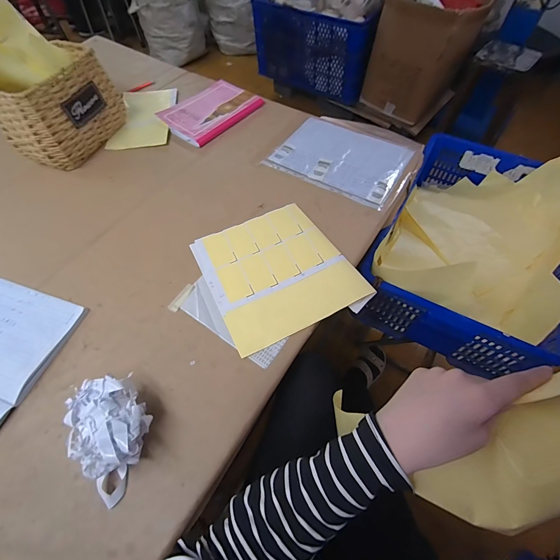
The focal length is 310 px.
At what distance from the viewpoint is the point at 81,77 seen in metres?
0.681

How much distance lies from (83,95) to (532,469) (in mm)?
975

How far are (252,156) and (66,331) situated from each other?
53.5 centimetres

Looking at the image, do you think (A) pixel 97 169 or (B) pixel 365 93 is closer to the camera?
(A) pixel 97 169

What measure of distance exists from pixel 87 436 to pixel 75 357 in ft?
0.566

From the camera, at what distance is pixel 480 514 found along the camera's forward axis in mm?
290

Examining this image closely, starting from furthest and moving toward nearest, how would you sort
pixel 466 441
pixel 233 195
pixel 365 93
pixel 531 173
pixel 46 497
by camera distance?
1. pixel 365 93
2. pixel 531 173
3. pixel 233 195
4. pixel 46 497
5. pixel 466 441

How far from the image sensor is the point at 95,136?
0.743 meters

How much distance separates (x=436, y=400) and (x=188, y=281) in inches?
17.72

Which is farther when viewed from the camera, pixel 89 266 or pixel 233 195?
pixel 233 195

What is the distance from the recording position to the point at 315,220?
2.130ft

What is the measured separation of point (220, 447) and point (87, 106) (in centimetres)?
76.3

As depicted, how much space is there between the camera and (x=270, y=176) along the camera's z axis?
2.377 feet

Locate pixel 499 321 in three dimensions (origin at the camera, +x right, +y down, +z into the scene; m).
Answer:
(0.549, 0.103, 0.780)

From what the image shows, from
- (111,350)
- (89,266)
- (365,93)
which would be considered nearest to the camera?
(111,350)

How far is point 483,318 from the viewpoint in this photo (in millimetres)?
794

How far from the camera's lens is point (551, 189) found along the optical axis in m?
0.849

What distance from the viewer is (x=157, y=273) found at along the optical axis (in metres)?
0.593

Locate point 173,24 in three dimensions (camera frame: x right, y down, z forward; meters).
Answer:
(-0.746, -1.785, 2.181)

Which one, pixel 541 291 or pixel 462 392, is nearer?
pixel 462 392

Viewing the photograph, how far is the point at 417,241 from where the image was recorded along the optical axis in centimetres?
89.3

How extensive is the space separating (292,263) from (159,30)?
249.7cm

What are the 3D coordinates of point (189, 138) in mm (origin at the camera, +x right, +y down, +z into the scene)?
(-227, -353, 780)
